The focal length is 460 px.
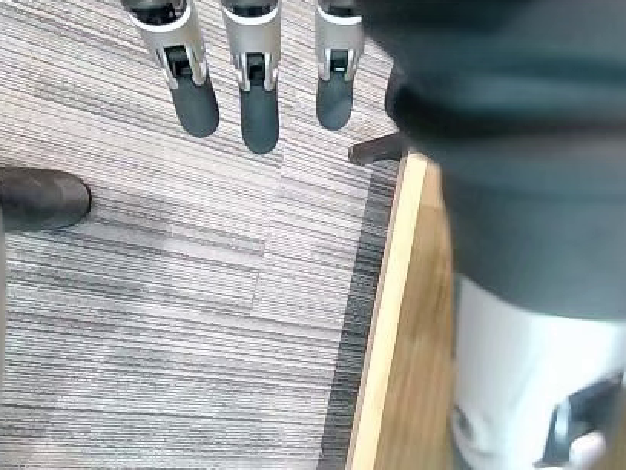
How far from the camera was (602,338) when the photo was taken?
0.067 meters

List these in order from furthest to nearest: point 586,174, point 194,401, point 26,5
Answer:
point 194,401
point 26,5
point 586,174

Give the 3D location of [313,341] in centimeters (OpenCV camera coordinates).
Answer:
(-0.1, 14.6, 64.4)

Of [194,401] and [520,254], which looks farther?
[194,401]

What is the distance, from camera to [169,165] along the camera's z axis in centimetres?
54.1

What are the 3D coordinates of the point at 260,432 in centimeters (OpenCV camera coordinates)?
(-7.2, 25.7, 61.3)

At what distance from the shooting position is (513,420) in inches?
3.02

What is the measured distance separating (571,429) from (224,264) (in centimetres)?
52.6

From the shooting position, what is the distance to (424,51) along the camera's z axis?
0.056 metres

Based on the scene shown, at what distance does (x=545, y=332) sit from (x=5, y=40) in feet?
1.874

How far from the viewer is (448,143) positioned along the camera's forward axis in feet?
0.209

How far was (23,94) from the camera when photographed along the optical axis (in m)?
0.465

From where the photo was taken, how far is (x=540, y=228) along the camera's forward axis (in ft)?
0.208

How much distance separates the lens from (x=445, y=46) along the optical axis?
5.4cm

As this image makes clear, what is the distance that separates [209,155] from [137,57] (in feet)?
0.460

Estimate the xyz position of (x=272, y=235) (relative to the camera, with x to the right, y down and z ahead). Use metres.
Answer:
(-0.056, 0.001, 0.608)

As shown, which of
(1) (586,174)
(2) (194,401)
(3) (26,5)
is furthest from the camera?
(2) (194,401)

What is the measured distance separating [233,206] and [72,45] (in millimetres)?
259

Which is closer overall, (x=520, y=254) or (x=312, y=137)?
(x=520, y=254)

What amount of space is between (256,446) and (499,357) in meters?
0.603

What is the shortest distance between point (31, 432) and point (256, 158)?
403 millimetres

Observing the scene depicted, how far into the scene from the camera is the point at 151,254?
0.537 meters
